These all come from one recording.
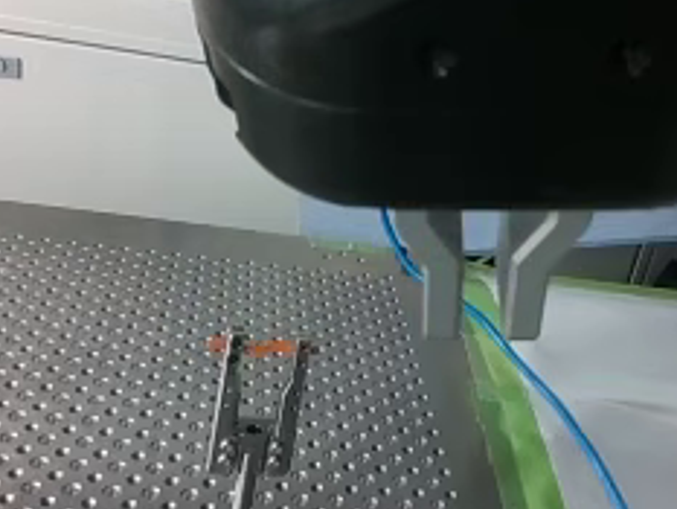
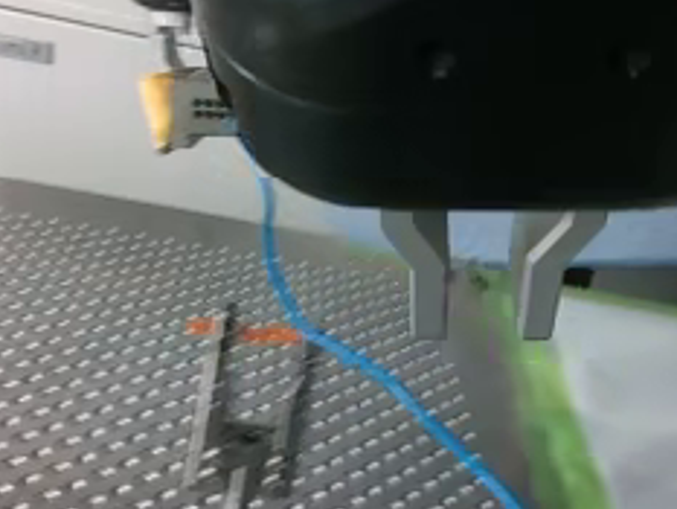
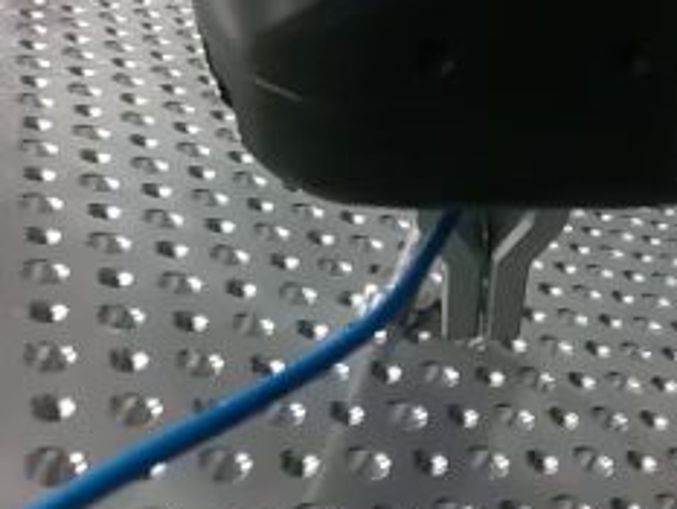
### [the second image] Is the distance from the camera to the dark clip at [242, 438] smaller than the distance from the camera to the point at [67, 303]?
Yes

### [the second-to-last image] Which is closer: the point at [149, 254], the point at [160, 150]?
The point at [160, 150]

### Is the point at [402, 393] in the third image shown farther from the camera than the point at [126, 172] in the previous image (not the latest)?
No

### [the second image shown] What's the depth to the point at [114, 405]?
~47.8 centimetres

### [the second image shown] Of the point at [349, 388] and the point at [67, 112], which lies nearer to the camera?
The point at [349, 388]

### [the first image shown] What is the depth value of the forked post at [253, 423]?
~35.3 centimetres

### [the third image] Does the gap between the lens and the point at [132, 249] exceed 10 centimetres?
Yes

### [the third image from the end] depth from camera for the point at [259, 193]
~128.5 centimetres

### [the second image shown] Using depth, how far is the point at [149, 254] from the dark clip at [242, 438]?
~39.4 centimetres

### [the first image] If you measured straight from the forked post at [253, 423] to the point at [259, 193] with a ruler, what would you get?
~94.8 centimetres

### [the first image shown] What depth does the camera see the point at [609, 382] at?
~68.0 centimetres

